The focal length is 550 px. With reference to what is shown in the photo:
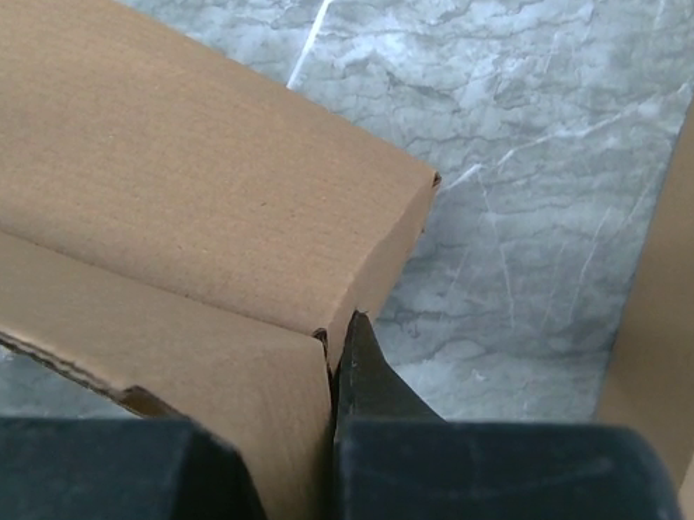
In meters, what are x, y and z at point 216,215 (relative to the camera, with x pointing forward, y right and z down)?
(0.150, -0.035, -0.012)

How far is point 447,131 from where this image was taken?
0.731 ft

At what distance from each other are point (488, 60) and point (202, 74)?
115mm

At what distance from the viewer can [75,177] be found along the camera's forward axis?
14.8cm

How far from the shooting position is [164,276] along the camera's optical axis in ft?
0.456

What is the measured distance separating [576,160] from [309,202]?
125 millimetres

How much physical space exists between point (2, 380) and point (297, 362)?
0.199 metres

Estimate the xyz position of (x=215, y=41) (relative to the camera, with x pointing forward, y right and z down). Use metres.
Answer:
(0.225, -0.054, -0.089)

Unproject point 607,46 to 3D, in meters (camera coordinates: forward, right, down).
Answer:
(0.217, 0.105, -0.086)

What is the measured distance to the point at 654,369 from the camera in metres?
0.197

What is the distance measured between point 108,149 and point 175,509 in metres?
0.141

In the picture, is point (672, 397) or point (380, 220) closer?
point (380, 220)

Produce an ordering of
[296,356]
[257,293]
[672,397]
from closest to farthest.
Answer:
[296,356] → [257,293] → [672,397]

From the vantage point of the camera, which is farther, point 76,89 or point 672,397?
point 672,397

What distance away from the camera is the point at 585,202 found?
0.729 feet

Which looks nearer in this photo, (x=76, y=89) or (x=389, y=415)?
(x=389, y=415)

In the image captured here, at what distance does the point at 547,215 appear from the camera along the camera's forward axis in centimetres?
22.3

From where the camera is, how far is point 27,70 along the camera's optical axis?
16.2cm

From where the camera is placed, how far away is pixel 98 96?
16.1 cm

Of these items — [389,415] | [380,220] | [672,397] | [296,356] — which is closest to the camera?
[389,415]

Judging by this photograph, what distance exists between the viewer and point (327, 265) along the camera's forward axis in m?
0.147

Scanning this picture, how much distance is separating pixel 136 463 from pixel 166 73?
159 mm

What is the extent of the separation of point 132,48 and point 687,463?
0.706 ft
